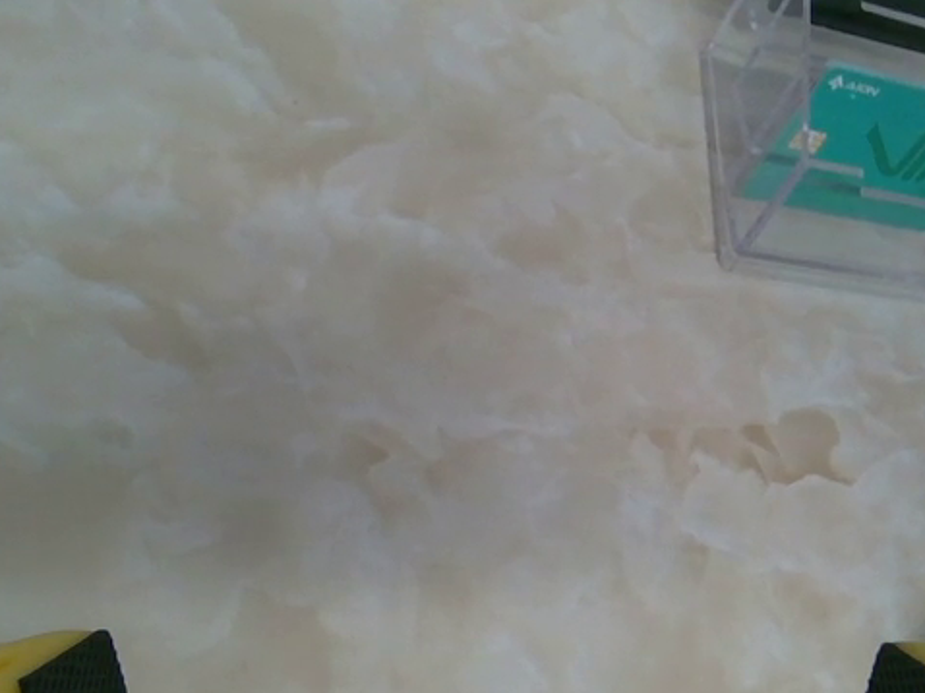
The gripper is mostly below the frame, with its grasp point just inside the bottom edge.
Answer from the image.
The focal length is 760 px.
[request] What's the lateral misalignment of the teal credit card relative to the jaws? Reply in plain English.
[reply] 14.9 cm right to line up with the teal credit card.
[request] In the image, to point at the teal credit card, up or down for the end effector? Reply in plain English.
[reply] That's a move up.
